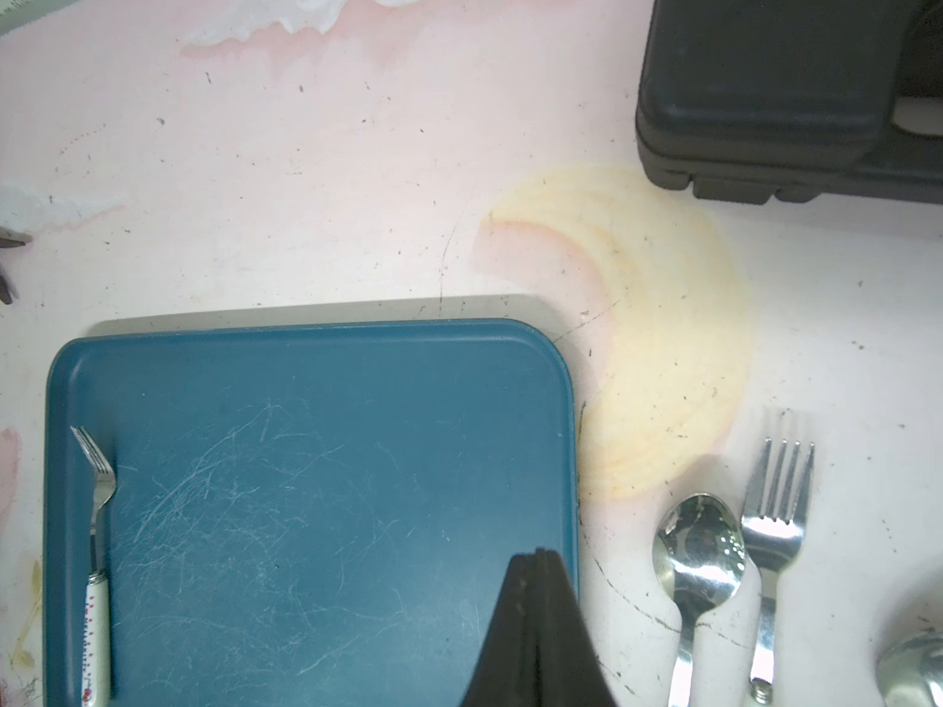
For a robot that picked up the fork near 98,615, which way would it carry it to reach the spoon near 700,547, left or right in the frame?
Right.
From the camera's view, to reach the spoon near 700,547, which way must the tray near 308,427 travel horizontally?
Right.
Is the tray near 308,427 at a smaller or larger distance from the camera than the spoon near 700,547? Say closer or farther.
Farther.
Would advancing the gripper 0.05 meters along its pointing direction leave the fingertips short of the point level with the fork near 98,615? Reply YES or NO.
YES.
